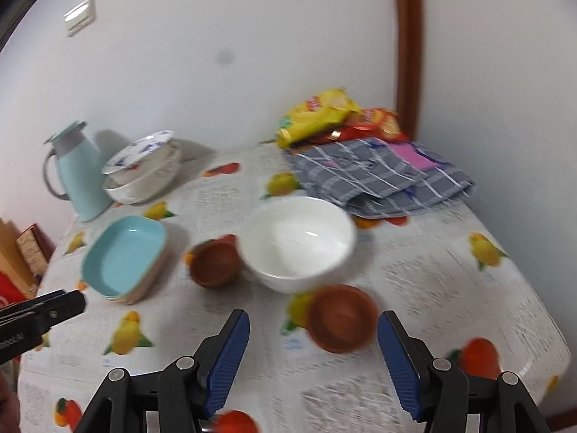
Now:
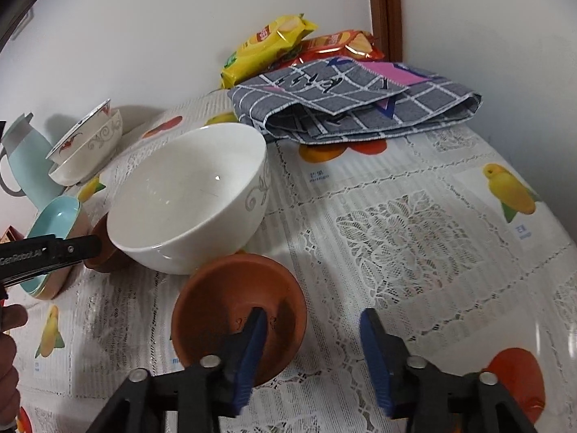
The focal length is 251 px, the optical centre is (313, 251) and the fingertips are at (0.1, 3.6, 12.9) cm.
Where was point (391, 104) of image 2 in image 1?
[413, 187]
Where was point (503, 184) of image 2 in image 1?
[481, 248]
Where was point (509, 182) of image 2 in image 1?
[485, 246]
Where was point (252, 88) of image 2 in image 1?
[316, 162]
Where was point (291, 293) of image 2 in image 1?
[370, 309]
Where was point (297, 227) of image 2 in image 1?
[357, 270]
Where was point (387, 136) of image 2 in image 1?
[410, 214]
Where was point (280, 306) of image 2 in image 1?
[361, 314]
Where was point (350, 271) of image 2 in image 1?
[390, 297]
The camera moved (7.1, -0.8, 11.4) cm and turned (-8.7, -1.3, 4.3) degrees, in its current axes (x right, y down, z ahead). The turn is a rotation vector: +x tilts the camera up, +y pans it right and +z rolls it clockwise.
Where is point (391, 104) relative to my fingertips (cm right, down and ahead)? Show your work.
Match in image 1: (413, 187)
Lens distortion: too large to triangulate
Estimated depth ≈ 22.4 cm
Right of the camera ≈ 8.3 cm
Down from the camera ≈ -15.6 cm
Offset = (right, down, depth) - fingertips = (8.3, -15.6, 22.4) - (0.1, 3.6, 12.9) = (8.2, -19.2, 9.5) cm
Between the fingers? no
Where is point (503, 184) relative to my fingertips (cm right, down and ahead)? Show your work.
Match in image 1: (481, 248)
Lens distortion: too large to triangulate
Estimated depth ≈ 16.5 cm
Right of the camera ≈ 16.5 cm
Down from the camera ≈ -5.7 cm
Offset = (right, down, depth) - fingertips = (16.5, -5.7, 16.5) - (0.1, 3.6, 12.9) = (16.4, -9.3, 3.6) cm
Between the fingers? no
